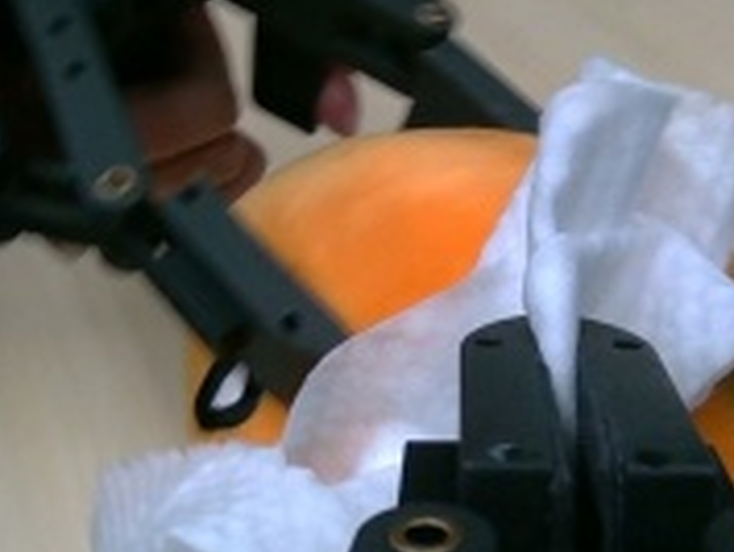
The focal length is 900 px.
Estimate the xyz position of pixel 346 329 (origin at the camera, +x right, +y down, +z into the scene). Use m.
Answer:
(-0.003, 0.008, 0.126)

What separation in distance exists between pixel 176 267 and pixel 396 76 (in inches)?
2.52

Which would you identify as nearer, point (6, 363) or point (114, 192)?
point (114, 192)

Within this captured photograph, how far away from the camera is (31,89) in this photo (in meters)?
0.18

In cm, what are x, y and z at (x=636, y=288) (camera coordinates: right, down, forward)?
(3.8, 0.2, 12.3)

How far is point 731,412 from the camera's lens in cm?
11.5

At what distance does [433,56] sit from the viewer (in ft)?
0.57

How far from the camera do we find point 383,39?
0.18 metres

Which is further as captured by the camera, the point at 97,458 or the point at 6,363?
the point at 6,363

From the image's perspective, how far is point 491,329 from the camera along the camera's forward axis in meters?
0.10

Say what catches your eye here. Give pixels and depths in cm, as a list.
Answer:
- white wipe (619, 217): 12.0 cm

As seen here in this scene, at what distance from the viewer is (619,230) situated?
120 mm

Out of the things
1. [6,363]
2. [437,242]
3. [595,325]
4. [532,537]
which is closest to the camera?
[532,537]

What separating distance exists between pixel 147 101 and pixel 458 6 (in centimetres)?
25.3

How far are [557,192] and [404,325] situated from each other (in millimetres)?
26

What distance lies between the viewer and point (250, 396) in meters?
0.14

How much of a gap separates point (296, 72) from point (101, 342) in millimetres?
135

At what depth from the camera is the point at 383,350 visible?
4.43 inches
